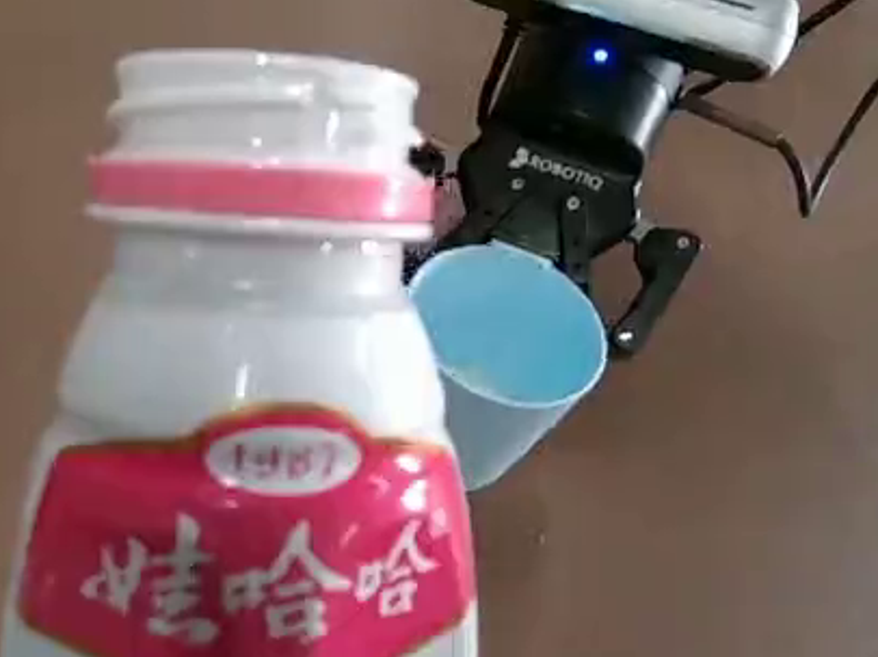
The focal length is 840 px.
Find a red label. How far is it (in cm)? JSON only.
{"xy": [254, 562], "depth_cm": 7.5}
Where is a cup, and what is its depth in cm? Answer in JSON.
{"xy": [517, 336], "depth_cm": 34.9}
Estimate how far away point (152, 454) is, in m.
0.08
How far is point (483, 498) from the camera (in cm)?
35.9
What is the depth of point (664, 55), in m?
0.31
